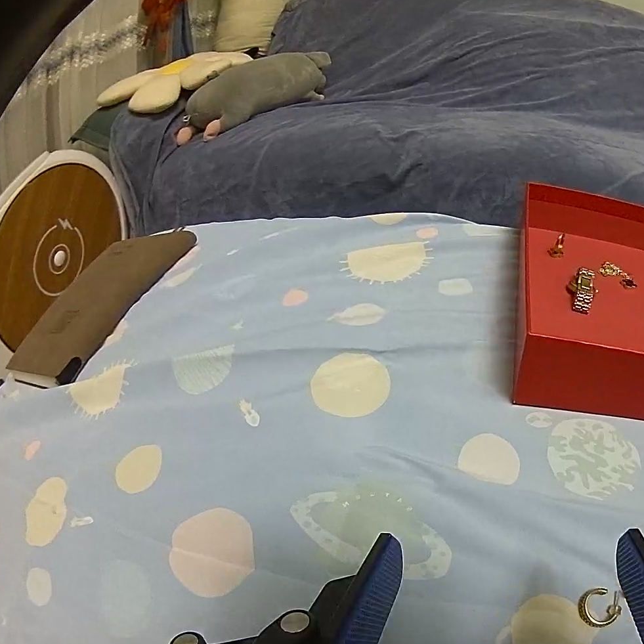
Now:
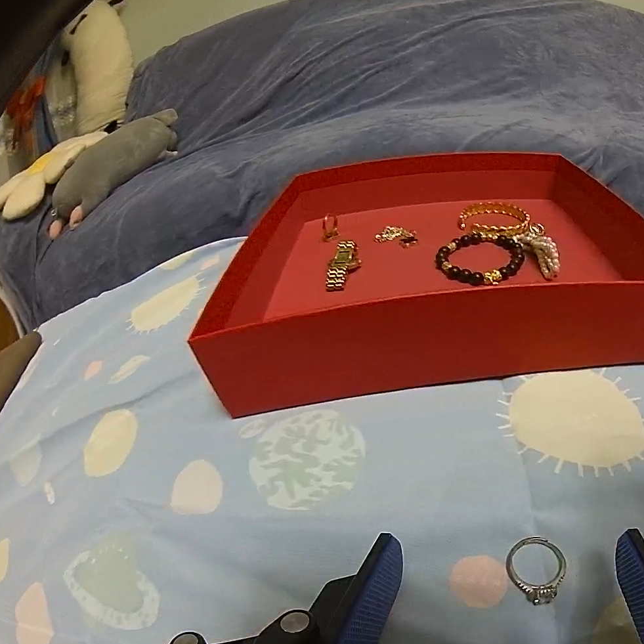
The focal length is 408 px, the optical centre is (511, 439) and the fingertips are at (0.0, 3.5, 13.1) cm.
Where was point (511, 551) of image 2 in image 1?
out of view
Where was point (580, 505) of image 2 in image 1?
out of view
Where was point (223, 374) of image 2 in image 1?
[530, 369]
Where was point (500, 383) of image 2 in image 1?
out of view
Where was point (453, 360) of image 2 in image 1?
out of view
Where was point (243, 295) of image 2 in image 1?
[531, 301]
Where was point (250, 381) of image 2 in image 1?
[547, 381]
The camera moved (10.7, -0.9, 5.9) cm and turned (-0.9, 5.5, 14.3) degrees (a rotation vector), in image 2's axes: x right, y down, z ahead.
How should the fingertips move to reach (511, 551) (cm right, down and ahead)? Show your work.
In image 1: out of view, so can't triangulate
Estimated depth ≈ 13.7 cm
Right of the camera = (x - centre x) × depth / focal length = (511 - 511) × 13.7 / 408 = 0.0 cm
Down from the camera = (y - centre y) × depth / focal length = (551 - 439) × 13.7 / 408 = 3.8 cm
From the fingertips = (right, down, depth) - fingertips = (0.0, 3.8, 13.7) - (0.0, 3.5, 13.1) = (0.0, 0.3, 0.6) cm
Between the fingers? maybe
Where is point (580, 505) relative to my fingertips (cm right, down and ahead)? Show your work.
In image 1: out of view, so can't triangulate
Estimated depth ≈ 15.1 cm
Right of the camera = (x - centre x) × depth / focal length = (580 - 511) × 15.1 / 408 = 2.6 cm
Down from the camera = (y - centre y) × depth / focal length = (505 - 439) × 15.1 / 408 = 2.4 cm
From the fingertips = (right, down, depth) - fingertips = (2.6, 2.4, 15.1) - (0.0, 3.5, 13.1) = (2.6, -1.1, 2.0) cm
Between the fingers? no
